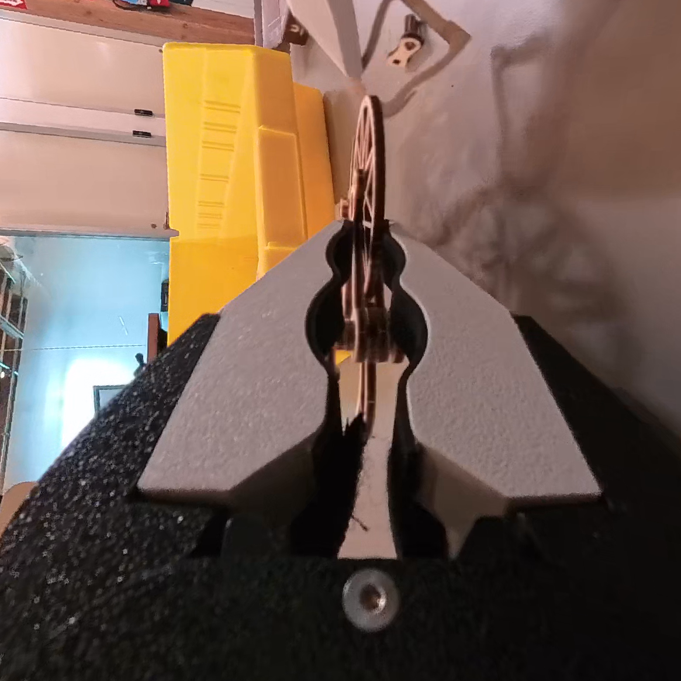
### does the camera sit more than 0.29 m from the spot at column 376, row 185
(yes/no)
No.

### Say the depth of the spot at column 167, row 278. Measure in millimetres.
4069

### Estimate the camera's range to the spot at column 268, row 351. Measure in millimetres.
88

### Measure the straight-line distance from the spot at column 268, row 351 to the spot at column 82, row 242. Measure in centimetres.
444.6

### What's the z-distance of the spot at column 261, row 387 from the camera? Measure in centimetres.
8.2

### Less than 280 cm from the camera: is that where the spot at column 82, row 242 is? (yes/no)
No.

